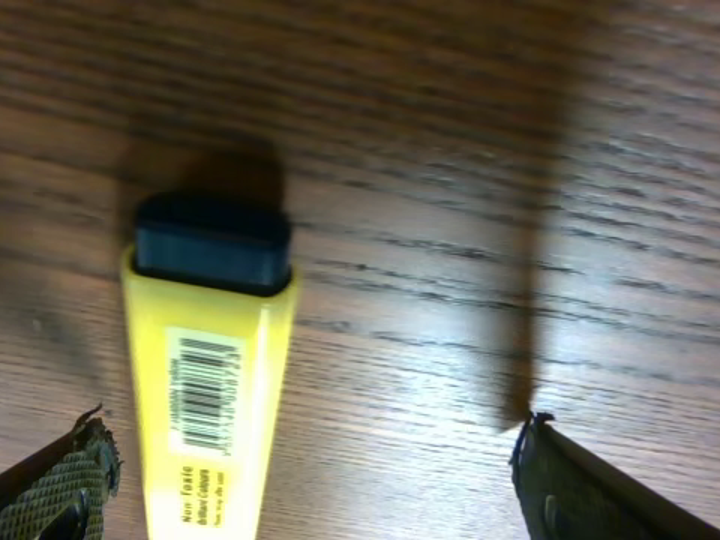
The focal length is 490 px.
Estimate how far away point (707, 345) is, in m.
0.09
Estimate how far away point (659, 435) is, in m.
0.10
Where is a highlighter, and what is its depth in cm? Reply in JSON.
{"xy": [209, 278], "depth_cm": 7.0}
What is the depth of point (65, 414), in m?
0.11
